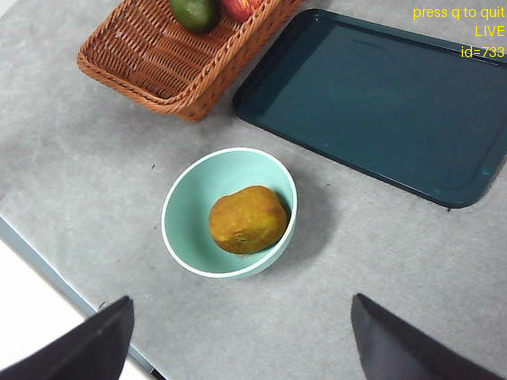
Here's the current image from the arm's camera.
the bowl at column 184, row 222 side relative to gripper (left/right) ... Left
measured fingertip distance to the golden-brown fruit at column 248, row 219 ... 0.214 m
